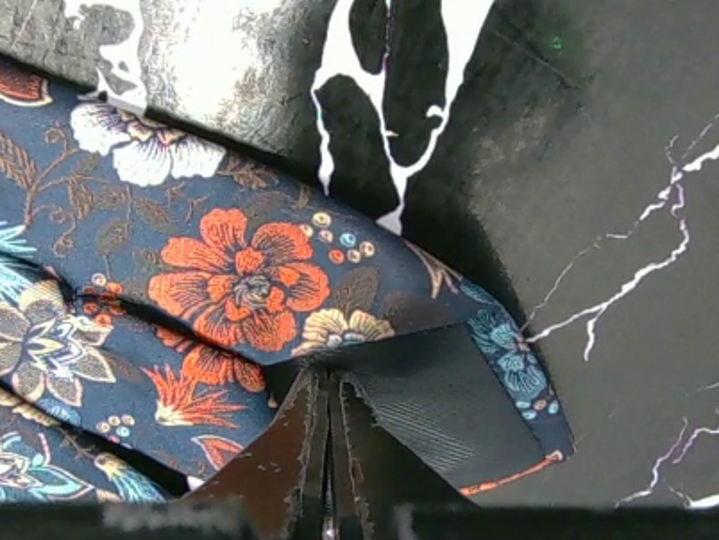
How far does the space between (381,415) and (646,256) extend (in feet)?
0.204

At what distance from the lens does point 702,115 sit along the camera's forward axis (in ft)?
0.398

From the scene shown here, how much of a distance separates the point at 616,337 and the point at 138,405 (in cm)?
10.0

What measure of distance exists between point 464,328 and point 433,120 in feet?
0.133

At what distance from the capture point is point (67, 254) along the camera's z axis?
5.17 inches

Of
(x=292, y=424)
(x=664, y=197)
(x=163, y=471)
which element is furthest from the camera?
(x=163, y=471)

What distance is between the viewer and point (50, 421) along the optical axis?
0.493ft

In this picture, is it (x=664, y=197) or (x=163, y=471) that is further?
(x=163, y=471)

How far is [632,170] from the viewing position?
127 mm

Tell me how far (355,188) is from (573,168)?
3.9 cm

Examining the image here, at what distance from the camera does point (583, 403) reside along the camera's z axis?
154mm

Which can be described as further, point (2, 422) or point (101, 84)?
point (2, 422)

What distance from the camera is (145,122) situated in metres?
0.122

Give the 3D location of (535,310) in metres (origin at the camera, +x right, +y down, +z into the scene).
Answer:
(0.035, 0.008, 0.142)

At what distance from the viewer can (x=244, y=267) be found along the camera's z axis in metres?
0.130

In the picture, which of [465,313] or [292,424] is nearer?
[292,424]

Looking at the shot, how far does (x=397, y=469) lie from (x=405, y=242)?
5.0 cm

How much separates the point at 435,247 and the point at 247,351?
0.139 ft

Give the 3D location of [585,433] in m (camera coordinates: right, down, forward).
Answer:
(0.051, 0.037, 0.158)

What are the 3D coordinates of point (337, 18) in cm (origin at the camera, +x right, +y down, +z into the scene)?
(-0.4, -4.1, 11.4)

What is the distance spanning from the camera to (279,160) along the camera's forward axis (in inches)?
4.99

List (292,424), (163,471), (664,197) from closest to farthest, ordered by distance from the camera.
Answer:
(292,424)
(664,197)
(163,471)

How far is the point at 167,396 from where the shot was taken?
143 millimetres
